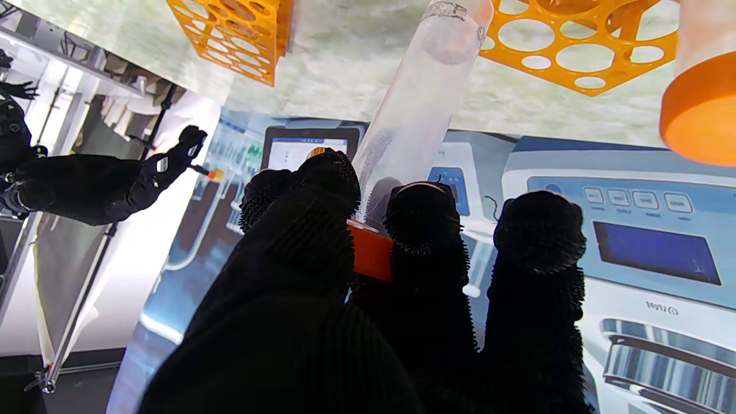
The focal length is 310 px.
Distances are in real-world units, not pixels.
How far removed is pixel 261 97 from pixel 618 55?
0.697m

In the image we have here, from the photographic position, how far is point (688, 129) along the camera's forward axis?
89 millimetres

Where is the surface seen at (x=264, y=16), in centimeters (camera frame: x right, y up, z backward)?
(-8.2, 15.5, -25.5)

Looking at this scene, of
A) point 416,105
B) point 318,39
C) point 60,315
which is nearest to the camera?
point 416,105

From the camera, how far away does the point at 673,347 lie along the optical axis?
41.5 cm

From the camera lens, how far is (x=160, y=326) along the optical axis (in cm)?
104.2

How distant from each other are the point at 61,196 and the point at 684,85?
424 millimetres

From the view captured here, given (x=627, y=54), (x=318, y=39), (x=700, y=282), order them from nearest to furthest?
(x=627, y=54), (x=318, y=39), (x=700, y=282)

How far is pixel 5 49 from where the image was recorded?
127.0cm

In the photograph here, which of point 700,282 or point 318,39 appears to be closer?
point 318,39

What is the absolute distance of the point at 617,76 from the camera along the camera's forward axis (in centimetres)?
18.8

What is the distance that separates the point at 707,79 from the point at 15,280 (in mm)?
3857

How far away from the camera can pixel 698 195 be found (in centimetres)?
44.3

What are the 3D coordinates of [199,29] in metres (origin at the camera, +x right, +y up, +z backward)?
(-0.166, 0.177, -0.313)

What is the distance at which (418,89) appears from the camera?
132 millimetres

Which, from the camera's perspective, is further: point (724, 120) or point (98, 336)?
point (98, 336)

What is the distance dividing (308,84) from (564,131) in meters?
0.397

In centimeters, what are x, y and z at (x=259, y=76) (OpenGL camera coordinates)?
(-13.7, 16.8, -40.5)

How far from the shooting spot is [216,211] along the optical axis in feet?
3.506

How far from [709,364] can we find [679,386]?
0.046 meters

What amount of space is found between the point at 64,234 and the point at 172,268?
3.398 ft

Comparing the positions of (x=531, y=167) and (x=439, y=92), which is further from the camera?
(x=531, y=167)

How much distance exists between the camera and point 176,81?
0.853 metres
